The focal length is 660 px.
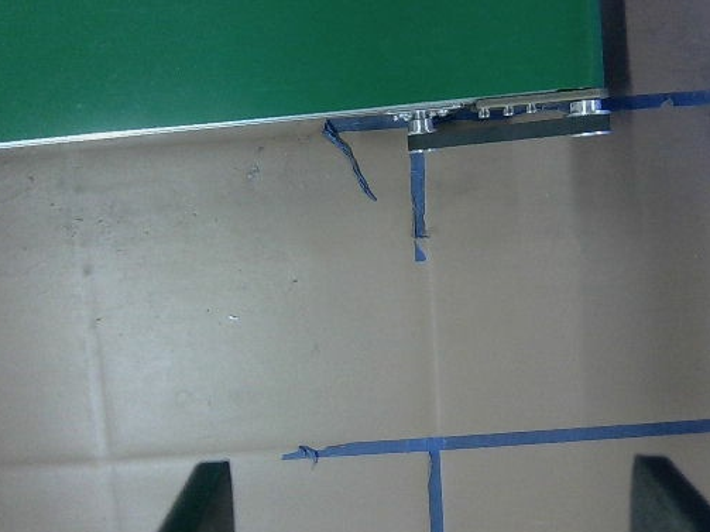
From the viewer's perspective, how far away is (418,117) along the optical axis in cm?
41.3

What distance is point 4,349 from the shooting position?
50.0 cm

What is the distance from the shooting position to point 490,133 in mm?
403

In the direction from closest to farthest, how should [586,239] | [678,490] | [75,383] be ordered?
[678,490], [586,239], [75,383]

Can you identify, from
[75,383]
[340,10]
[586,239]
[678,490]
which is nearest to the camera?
[678,490]

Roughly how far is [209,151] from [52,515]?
304 millimetres

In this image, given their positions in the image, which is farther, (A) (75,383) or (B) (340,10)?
(A) (75,383)

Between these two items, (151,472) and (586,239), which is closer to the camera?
(586,239)

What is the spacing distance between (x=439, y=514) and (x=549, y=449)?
0.096 meters

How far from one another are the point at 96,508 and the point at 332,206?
294 mm

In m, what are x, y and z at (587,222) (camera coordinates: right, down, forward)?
(0.167, -0.031, 0.465)

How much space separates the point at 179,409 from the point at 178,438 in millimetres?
22

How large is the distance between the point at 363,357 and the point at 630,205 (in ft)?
0.729

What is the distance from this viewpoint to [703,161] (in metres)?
0.455

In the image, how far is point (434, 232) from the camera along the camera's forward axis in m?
0.472

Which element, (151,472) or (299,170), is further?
(151,472)

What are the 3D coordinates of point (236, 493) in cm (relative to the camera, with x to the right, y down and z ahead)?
(-8.9, 17.2, 50.8)

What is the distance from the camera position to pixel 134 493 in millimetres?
512

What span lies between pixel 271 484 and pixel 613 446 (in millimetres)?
258

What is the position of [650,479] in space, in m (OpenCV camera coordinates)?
(0.061, 0.044, 0.134)

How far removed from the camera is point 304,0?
38.6 centimetres

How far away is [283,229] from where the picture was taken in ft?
1.564

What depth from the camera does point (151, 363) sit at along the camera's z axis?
49.6 centimetres
